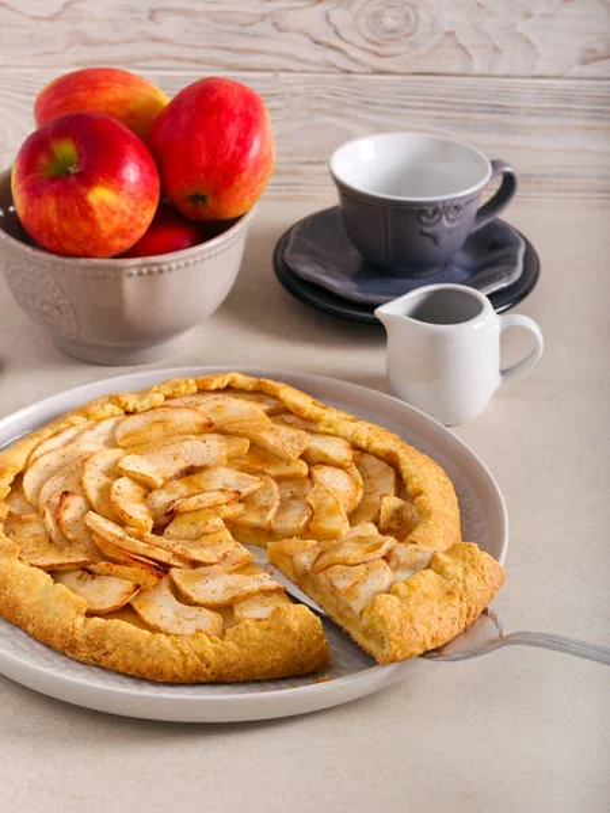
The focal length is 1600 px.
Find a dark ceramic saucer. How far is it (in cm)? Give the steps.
Pixel: (366, 310)
Edge pixels: (285, 286), (537, 281)
Size in the image = √((537 - 285)² + (286 - 281)²) = 252 px
Actual size ≈ 14.0 cm
Distance = focal length · actual size / size in the image = 1600 · 14.0 / 252 = 88.9 cm
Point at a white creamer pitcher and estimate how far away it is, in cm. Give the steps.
Pixel: (449, 350)
Edge pixels: (377, 316), (527, 369)
Size in the image = √((527 - 377)² + (369 - 316)²) = 159 px
Actual size ≈ 8.1 cm
Distance = focal length · actual size / size in the image = 1600 · 8.1 / 159 = 81.5 cm
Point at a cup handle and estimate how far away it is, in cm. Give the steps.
Pixel: (499, 194)
Edge pixels: (475, 231), (510, 165)
Size in the image = √((510 - 475)² + (231 - 165)²) = 75 px
Actual size ≈ 4.3 cm
Distance = focal length · actual size / size in the image = 1600 · 4.3 / 75 = 91.7 cm
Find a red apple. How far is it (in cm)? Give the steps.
Pixel: (84, 186)
Edge pixels: (23, 144), (147, 228)
Size in the image = √((147 - 23)² + (228 - 144)²) = 150 px
Actual size ≈ 7.3 cm
Distance = focal length · actual size / size in the image = 1600 · 7.3 / 150 = 77.9 cm
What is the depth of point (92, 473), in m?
0.739
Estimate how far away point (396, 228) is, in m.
0.874
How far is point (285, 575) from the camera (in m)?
0.711
